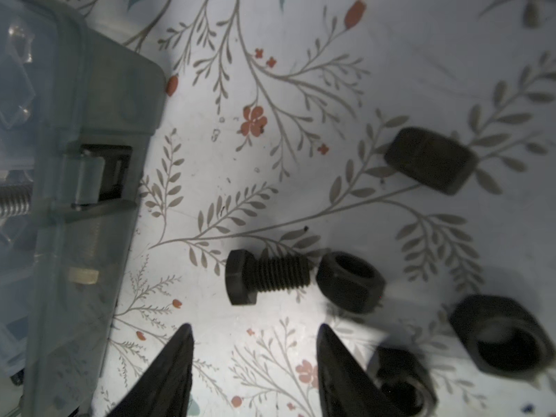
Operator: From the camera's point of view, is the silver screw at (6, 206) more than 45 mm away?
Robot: yes
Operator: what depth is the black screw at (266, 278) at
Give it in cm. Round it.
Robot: 10 cm, roughly.
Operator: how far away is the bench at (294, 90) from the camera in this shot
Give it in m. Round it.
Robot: Estimated at 0.10 m.
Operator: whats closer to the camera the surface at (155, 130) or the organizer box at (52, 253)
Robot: Closer: the organizer box at (52, 253)
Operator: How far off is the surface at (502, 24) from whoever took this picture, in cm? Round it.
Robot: Roughly 8 cm from the viewpoint.
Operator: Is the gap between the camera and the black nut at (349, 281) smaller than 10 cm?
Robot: yes
